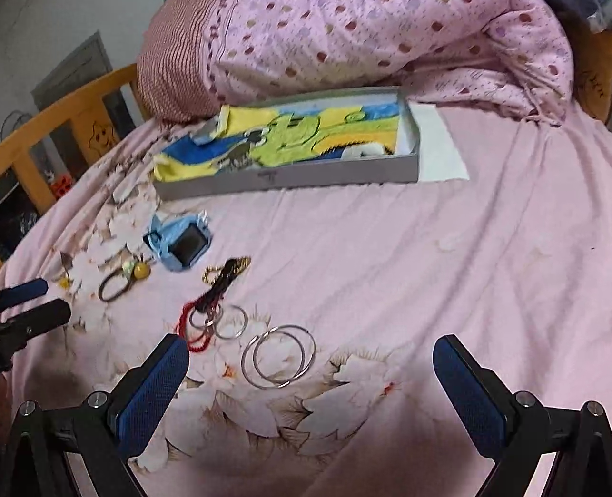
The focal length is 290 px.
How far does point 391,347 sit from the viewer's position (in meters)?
0.170

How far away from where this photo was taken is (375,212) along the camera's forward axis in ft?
0.868

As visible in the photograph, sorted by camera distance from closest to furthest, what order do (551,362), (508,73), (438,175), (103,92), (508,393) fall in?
(508,393) → (551,362) → (438,175) → (508,73) → (103,92)

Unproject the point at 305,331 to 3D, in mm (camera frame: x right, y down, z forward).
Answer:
(0, 56, 194)

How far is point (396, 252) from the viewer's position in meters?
0.225

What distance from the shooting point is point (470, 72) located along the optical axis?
0.374 metres

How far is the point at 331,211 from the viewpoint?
28.0 cm

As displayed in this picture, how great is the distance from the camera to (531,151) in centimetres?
26.3

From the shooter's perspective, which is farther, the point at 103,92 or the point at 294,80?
the point at 103,92

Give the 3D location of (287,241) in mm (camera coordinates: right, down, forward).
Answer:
(-17, -6, 263)

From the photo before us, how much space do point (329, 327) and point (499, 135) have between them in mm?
354

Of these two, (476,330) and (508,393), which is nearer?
(508,393)

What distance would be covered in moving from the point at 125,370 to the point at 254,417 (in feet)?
0.401

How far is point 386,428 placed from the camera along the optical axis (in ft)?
0.435

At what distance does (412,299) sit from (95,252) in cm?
38.3

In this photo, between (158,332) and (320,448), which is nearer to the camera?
(320,448)

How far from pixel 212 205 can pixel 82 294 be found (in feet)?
0.644

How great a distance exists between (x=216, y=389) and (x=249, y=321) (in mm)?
58

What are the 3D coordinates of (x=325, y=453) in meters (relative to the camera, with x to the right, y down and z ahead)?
(0.010, 0.112, 0.132)

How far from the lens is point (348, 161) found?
0.930 feet

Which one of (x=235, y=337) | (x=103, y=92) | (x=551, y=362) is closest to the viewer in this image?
(x=551, y=362)

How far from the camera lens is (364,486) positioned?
11.2 centimetres

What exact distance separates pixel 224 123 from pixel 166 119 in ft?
0.733
